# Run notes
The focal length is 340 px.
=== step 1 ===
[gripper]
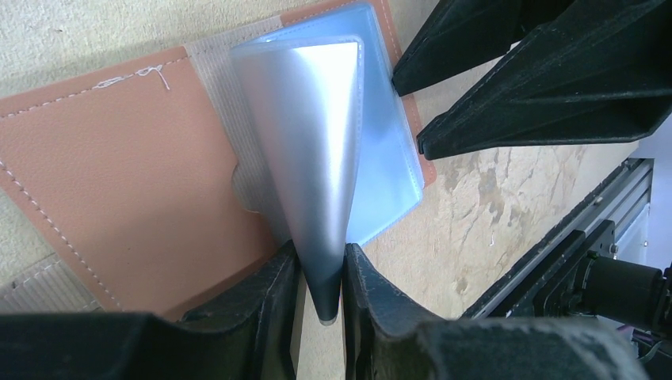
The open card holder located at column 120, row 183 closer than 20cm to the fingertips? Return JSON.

{"estimate": true}

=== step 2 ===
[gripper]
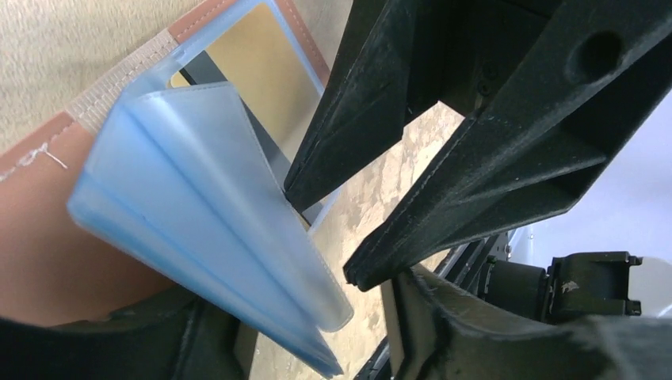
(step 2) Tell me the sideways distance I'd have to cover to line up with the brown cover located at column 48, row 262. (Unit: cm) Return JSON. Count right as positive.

{"right_cm": -7.6}

